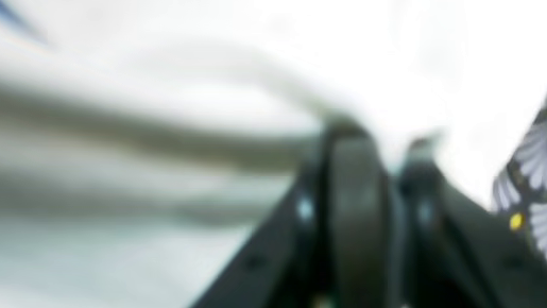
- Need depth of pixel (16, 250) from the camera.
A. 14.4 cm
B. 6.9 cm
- A
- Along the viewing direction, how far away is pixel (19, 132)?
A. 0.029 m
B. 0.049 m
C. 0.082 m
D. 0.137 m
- D
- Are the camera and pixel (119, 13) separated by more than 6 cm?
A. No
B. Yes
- B
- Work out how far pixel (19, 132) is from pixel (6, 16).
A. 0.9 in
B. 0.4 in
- A
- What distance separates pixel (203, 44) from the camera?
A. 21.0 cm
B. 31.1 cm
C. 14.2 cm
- C
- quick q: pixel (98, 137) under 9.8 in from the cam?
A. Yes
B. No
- A
